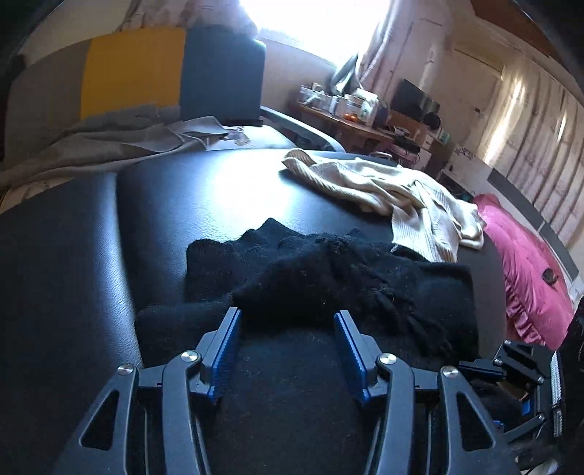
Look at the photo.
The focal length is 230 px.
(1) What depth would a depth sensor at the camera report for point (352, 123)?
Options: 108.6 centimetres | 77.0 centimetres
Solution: 108.6 centimetres
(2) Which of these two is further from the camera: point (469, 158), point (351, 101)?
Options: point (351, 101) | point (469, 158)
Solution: point (469, 158)
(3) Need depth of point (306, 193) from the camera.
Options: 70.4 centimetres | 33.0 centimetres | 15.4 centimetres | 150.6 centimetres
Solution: 33.0 centimetres
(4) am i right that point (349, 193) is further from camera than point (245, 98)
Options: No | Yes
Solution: No
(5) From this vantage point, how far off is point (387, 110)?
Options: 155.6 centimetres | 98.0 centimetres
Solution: 155.6 centimetres
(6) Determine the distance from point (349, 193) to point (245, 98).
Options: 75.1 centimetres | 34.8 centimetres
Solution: 75.1 centimetres
